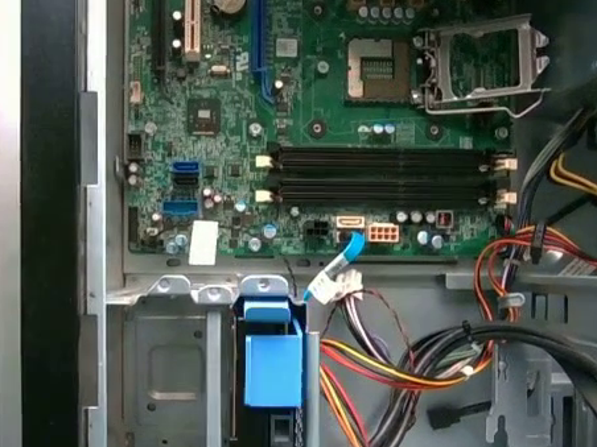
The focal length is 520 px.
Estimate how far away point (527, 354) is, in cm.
29.0
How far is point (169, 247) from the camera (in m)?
0.323
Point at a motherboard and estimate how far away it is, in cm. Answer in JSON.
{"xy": [321, 94], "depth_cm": 32.9}
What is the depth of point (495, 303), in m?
0.333
